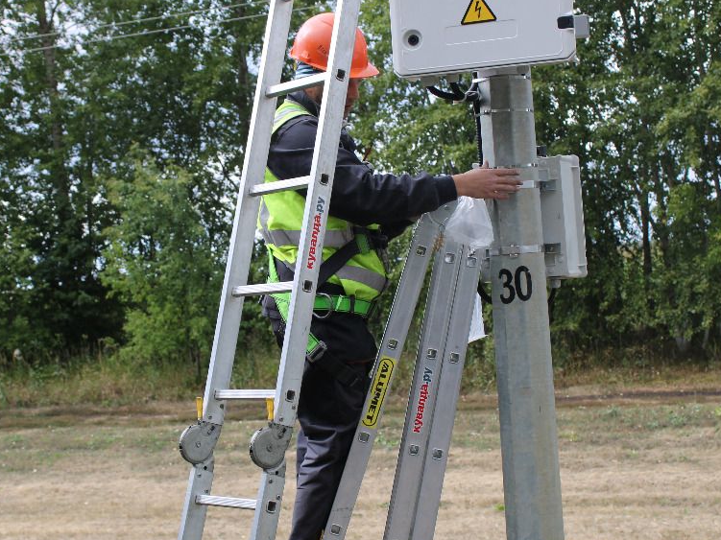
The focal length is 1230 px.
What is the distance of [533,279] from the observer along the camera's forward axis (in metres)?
4.27

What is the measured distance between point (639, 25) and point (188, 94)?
12200 mm

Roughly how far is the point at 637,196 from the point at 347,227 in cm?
1977

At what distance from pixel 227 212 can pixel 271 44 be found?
78.1 ft

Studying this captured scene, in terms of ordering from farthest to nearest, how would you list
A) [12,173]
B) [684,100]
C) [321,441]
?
1. [12,173]
2. [684,100]
3. [321,441]

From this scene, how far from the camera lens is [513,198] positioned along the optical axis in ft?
14.3

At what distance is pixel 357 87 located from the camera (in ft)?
15.9

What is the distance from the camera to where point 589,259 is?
78.3 ft

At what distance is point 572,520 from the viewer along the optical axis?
9889 millimetres

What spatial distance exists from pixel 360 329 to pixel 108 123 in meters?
26.9

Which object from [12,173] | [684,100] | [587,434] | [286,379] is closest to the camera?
[286,379]

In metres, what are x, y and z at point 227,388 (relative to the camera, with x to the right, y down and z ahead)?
(-0.49, 0.44, 4.52)

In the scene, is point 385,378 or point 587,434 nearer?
point 385,378

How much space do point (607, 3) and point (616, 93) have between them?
1.93 meters

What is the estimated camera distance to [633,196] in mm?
23773

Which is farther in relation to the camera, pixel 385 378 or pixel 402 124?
pixel 402 124

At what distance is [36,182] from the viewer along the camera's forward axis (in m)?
30.1

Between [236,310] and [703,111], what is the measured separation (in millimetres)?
18120

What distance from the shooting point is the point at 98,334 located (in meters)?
28.0

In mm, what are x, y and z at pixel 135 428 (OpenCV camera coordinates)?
(-3231, 2282, 17490)

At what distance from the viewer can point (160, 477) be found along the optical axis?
13.1 metres

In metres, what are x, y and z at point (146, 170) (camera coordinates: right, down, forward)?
(-4.25, -1.99, 24.20)

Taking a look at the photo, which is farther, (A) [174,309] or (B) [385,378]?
(A) [174,309]
